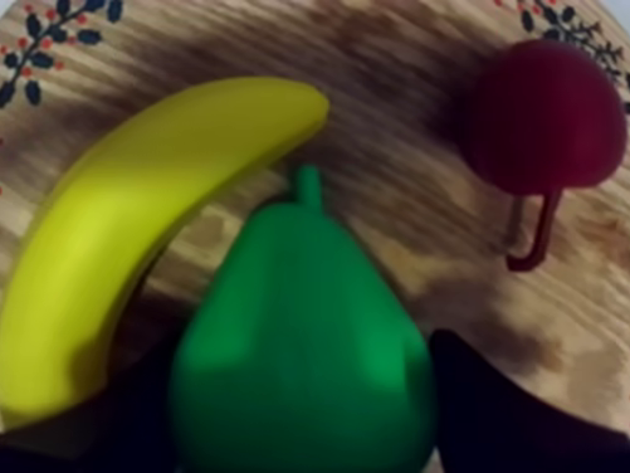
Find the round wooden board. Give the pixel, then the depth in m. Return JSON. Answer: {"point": [395, 76], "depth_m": 0.136}
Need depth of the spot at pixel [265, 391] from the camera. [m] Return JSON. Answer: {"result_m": 0.091}
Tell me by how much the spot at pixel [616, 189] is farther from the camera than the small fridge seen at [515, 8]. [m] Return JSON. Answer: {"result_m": null}
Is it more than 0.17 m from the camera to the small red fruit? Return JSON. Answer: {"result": false}
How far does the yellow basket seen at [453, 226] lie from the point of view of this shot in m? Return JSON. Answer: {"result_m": null}
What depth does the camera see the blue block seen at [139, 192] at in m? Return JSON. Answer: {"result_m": null}
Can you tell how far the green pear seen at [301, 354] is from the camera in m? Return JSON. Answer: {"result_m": 0.093}
